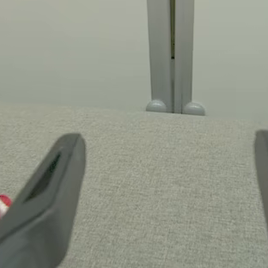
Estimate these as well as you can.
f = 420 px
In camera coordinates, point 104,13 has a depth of 715 millimetres.
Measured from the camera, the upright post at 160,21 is 700 millimetres away.
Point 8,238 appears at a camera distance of 79 millimetres.
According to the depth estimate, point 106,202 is 316 millimetres from the camera.
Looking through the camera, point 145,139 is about 402 millimetres away.
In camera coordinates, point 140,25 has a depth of 708 millimetres.
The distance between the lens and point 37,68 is 805 millimetres.
